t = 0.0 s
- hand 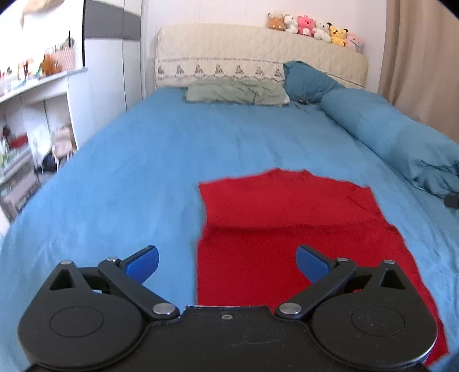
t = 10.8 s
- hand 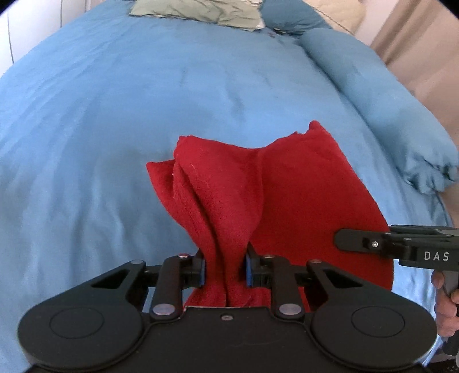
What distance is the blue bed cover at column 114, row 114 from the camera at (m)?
0.270 meters
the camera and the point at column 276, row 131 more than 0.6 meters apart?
no
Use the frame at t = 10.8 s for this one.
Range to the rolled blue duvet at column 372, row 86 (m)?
0.499 meters
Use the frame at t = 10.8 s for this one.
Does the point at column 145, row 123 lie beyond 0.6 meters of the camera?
no
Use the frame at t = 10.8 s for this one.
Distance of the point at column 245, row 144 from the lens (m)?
0.310 meters
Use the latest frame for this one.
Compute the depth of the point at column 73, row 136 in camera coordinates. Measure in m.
0.229 meters
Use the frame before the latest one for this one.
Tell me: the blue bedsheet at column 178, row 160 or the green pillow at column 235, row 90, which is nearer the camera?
the blue bedsheet
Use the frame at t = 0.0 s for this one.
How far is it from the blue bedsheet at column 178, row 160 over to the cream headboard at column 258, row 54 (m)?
1.178 meters
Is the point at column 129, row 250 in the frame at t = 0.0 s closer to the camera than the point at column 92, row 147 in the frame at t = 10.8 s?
no
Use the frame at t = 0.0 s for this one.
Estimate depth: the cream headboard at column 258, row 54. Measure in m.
1.232 meters
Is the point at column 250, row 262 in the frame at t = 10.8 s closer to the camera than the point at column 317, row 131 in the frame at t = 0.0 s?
yes
